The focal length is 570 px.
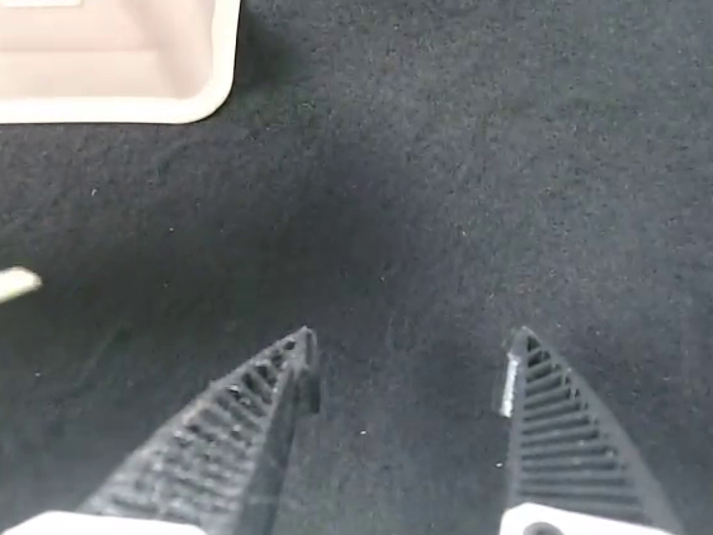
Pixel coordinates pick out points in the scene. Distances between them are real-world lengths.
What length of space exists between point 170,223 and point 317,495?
0.323 ft

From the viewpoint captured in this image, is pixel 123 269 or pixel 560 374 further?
pixel 123 269

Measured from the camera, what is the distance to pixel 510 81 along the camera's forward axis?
20.5cm

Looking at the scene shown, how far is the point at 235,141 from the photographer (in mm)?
201

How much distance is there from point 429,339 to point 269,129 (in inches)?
3.60

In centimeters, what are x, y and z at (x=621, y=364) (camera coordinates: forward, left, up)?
(17.4, -7.9, -2.9)

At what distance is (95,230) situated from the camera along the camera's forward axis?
19.2 centimetres

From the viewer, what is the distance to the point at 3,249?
19.1 cm

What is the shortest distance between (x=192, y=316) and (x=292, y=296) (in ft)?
0.106

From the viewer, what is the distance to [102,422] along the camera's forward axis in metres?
0.173

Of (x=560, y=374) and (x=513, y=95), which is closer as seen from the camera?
(x=560, y=374)

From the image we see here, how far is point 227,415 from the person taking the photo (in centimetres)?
10.2

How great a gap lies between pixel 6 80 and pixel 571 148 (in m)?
0.190

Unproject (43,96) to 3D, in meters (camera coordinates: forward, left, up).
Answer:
(0.199, 0.108, 0.059)

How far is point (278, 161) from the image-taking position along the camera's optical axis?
19.8cm

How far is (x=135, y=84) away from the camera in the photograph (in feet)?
0.626

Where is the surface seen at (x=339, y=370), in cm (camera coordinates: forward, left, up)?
(17.6, 0.5, -3.2)

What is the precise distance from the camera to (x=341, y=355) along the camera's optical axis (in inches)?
6.97

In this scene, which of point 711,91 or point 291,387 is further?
point 711,91

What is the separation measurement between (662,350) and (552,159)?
0.229 feet

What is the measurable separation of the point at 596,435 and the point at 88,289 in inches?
6.17
